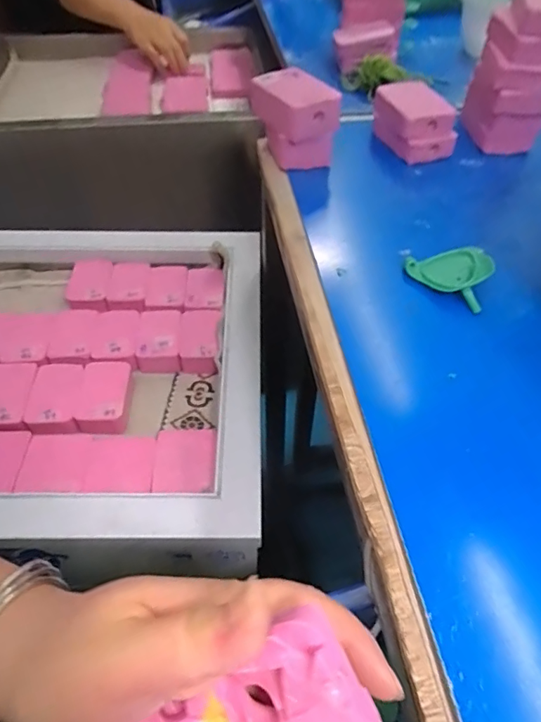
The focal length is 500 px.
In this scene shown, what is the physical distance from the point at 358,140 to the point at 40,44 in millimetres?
763

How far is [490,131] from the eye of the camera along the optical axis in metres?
0.44

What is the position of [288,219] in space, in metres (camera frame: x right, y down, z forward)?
(0.013, -0.107, 0.384)

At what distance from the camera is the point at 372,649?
6.87 inches

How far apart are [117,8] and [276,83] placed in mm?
655

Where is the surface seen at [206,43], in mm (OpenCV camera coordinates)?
(-117, -581, 941)

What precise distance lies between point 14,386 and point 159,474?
0.18 meters

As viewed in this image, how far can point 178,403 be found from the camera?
1.693 feet

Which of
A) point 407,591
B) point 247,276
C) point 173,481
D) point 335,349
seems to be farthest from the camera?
point 247,276

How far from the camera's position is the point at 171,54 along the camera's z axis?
87.0cm

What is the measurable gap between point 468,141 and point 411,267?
0.650 feet

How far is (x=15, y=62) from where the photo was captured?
0.93m

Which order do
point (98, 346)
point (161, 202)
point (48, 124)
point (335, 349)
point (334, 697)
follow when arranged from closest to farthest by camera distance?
point (334, 697)
point (335, 349)
point (98, 346)
point (48, 124)
point (161, 202)

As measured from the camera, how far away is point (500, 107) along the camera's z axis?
1.378ft

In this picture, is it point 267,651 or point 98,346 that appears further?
point 98,346

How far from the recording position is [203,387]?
529 mm

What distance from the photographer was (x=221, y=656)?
5.46 inches

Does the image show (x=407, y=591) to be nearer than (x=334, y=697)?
No

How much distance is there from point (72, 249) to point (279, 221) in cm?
34.6

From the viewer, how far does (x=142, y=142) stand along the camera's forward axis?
2.433 ft

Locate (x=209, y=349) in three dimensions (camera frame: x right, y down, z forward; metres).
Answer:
(-0.065, -0.011, 0.530)

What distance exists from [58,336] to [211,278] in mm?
188

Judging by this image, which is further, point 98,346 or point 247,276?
point 247,276
